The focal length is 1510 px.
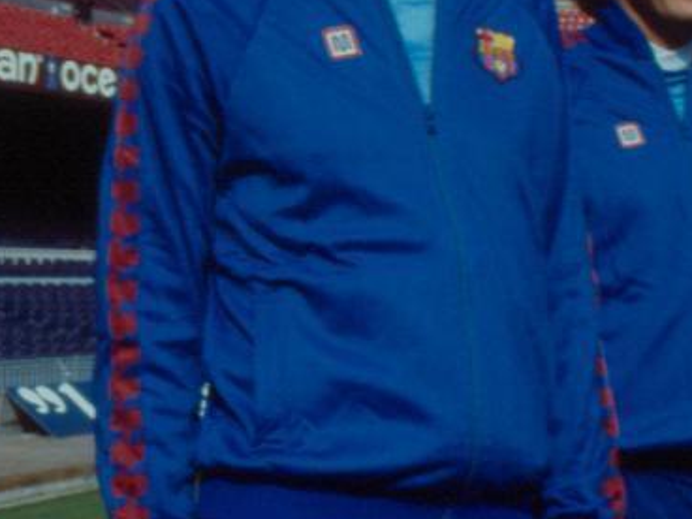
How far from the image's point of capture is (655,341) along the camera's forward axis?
2828mm

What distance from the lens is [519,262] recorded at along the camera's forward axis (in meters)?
2.02

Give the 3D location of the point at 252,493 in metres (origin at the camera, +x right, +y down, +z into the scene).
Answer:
(-0.12, 0.29, 1.88)

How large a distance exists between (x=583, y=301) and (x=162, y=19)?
2.40ft

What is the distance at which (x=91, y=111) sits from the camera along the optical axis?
87.3 feet

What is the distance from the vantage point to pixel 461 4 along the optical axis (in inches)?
84.7

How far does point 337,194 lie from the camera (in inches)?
75.8

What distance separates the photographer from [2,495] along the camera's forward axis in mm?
11263

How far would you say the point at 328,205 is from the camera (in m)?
1.93

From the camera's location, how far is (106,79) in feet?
78.7

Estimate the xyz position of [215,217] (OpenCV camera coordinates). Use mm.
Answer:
(-176, -57, 2016)

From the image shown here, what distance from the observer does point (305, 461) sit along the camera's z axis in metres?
1.84

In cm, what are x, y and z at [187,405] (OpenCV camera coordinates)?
(-20, 18, 190)
